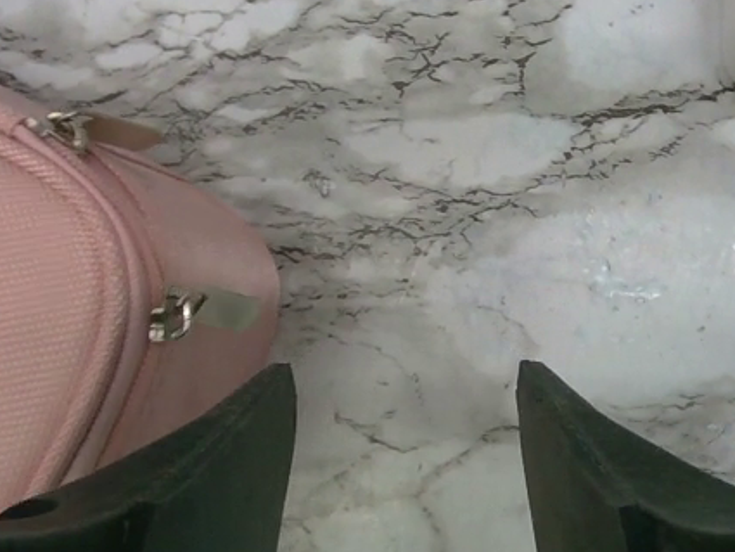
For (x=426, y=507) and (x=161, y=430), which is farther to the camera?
(x=426, y=507)

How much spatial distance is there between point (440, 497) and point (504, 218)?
0.095 meters

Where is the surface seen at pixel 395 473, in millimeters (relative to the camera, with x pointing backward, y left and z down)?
(-226, -9, 66)

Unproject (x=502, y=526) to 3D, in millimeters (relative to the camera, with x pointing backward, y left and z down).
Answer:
(-218, -44, 82)

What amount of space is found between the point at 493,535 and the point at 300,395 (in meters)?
0.080

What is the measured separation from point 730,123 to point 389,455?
15.6cm

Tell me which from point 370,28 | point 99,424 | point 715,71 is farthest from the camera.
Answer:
point 370,28

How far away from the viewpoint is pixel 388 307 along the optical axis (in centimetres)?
22.9

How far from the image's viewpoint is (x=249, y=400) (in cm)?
12.0

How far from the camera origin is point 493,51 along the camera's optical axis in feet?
0.743

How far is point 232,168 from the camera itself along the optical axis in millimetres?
242

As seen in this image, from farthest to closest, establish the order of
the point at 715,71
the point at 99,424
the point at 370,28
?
the point at 370,28 > the point at 715,71 > the point at 99,424

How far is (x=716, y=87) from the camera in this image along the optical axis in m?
0.212

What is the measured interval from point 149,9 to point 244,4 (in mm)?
35

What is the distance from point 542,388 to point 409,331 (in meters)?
0.110

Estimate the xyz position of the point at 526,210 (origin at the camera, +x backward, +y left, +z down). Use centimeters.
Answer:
(-22.2, -5.3, -2.2)

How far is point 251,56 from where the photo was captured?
0.797 feet

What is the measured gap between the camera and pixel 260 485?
0.120m

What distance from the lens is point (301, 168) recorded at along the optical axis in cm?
23.7

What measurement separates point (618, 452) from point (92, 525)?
63mm

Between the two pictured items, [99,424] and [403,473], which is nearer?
[99,424]

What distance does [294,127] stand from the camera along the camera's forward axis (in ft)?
0.783

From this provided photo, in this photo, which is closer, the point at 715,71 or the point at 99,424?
the point at 99,424
